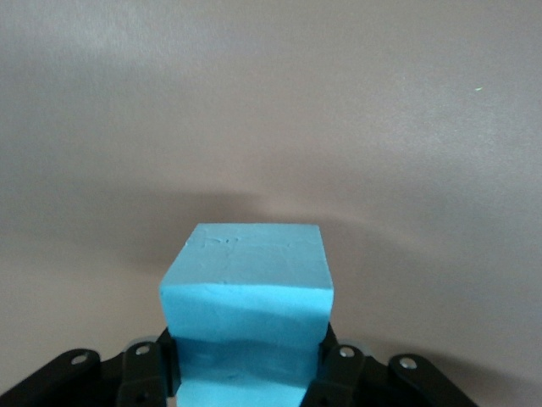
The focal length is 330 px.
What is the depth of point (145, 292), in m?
0.249
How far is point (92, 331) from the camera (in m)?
0.260
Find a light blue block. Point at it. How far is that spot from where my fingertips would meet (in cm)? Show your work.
Where the fingertips would meet: at (253, 331), depth ~ 16.4 cm
Light blue block: at (247, 287), depth ~ 11.1 cm
Ahead = object depth - fingertip depth = 11.1 - 16.4 = -5.3 cm
Right of the fingertips ~ 0.2 cm
Down from the fingertips ~ -3.5 cm
Total distance = sqrt(ahead**2 + right**2 + down**2) = sqrt((-5.3)**2 + 0.2**2 + (-3.5)**2) = 6.4 cm
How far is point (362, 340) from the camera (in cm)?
26.1
